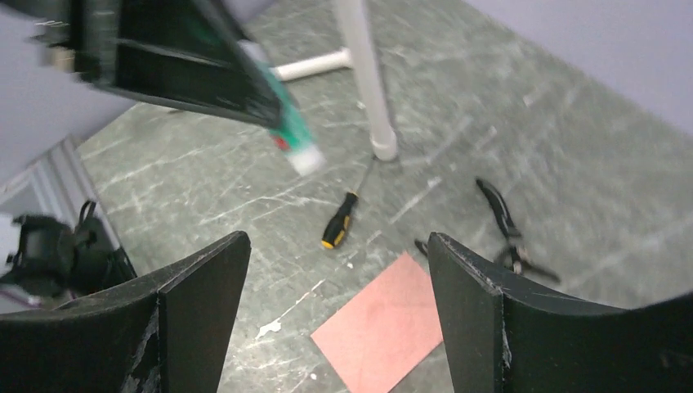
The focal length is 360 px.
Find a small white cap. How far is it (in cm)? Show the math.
Location: (306, 160)
Endpoints: (294, 166), (321, 153)
Size in pixels = √((321 − 294)² + (166 − 153)²) = 30 px
Actual size ≈ 1.7 cm
Distance from the camera = focal length × actual size ÷ size in pixels = 360 × 1.7 ÷ 30 = 20.4 cm
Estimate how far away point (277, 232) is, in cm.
51.7
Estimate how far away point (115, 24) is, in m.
0.149
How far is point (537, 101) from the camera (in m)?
0.525
